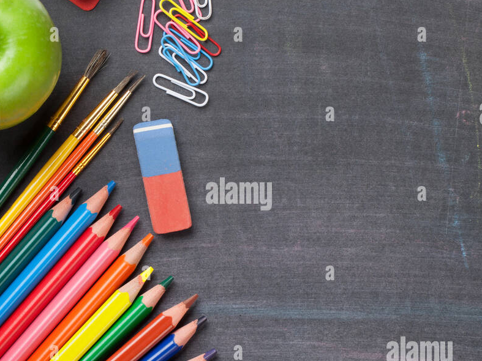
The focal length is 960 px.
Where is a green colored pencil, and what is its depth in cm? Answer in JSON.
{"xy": [91, 358], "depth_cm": 44.5}
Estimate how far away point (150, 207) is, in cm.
45.3
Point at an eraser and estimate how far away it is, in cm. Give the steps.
Position in the image: (161, 176)
Edges: (150, 122), (173, 230)
Apparent size = √((173 - 150)² + (230 - 122)²) = 110 px
Physical size ≈ 5.2 cm
Depth = focal length · physical size / apparent size = 960 · 5.2 / 110 = 45.4 cm
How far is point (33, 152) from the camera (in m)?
0.452
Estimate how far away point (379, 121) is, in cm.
46.4
